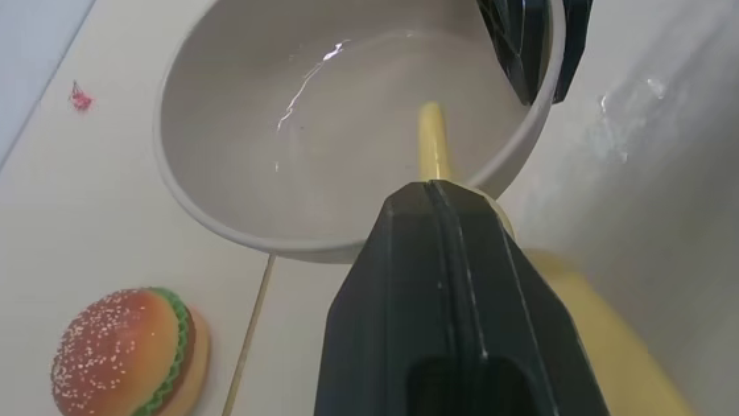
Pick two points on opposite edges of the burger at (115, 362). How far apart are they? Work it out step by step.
True span ≈ 9.3 cm
Endpoints: (53, 362), (207, 362)
Apparent span = 207 − 53 = 154 px
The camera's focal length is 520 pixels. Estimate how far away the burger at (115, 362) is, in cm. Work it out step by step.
Distance = focal length × true span ÷ apparent span = 520 × 9.3 ÷ 154 = 31.4 cm
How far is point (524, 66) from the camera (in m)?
0.14
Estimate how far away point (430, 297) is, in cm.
6.1
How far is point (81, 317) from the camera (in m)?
0.33
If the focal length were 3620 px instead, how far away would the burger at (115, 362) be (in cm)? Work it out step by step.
Distance = focal length × true span ÷ apparent span = 3620 × 9.3 ÷ 154 = 218.6 cm
